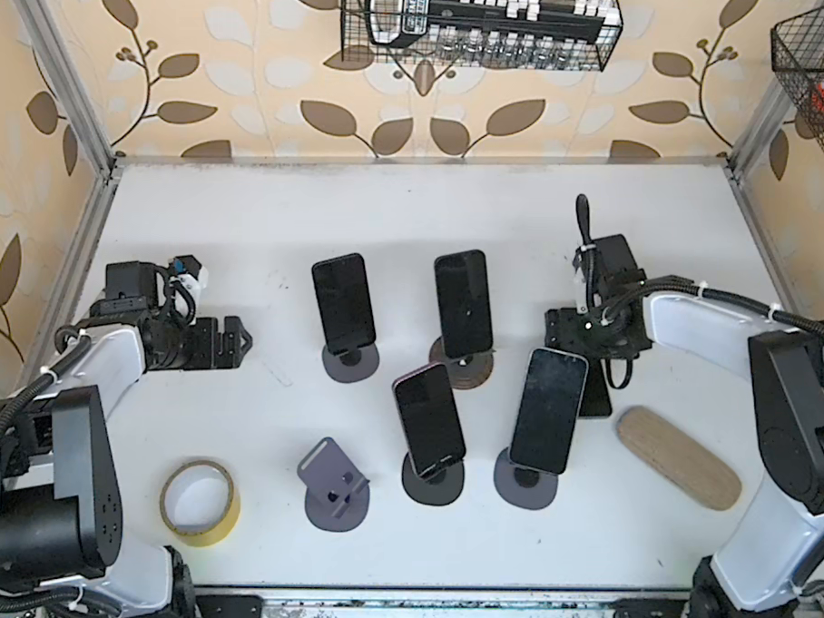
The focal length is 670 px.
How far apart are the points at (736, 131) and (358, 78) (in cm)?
68.8
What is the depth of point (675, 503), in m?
0.850
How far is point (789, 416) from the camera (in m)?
0.493
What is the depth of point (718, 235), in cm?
112.6
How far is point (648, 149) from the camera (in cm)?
124.3
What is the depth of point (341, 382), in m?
0.954
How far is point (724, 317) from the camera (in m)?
0.608
